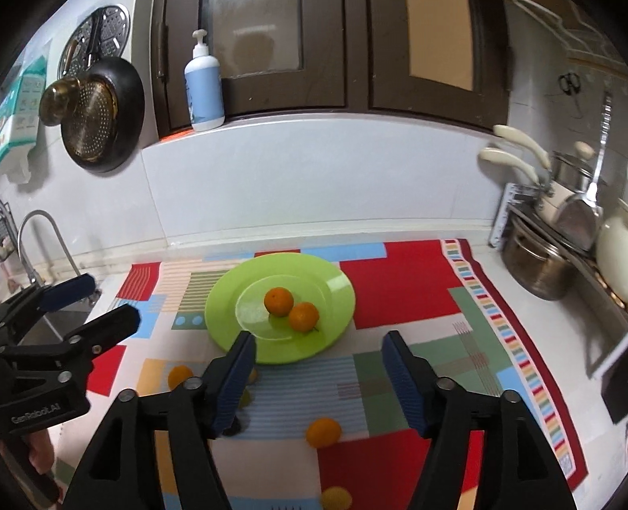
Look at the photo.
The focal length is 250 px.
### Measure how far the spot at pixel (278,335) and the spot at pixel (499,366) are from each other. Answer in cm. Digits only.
31.3

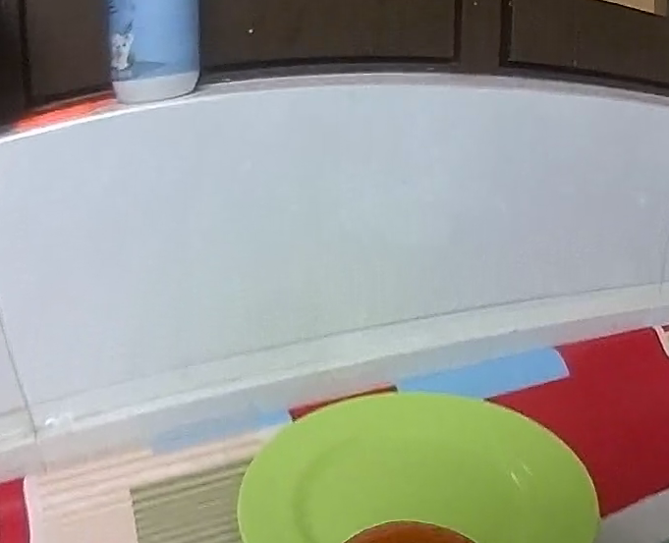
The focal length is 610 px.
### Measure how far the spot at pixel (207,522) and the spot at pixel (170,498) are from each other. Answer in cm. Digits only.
3.7

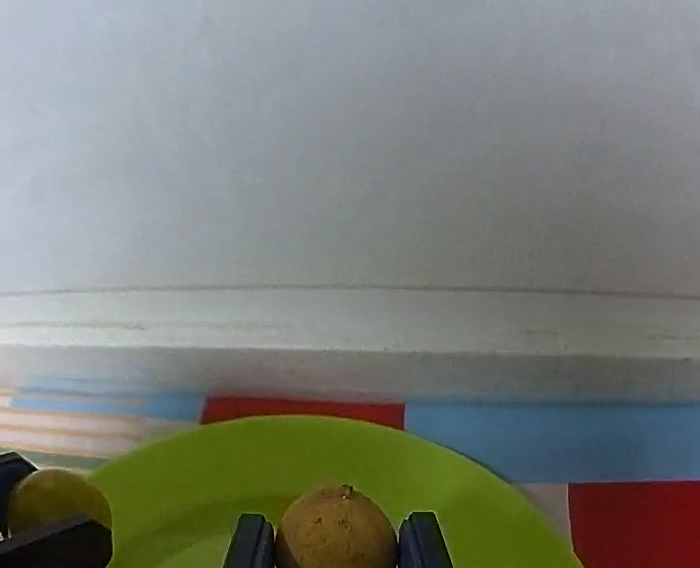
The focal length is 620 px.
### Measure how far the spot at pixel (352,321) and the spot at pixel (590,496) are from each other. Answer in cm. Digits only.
11.8

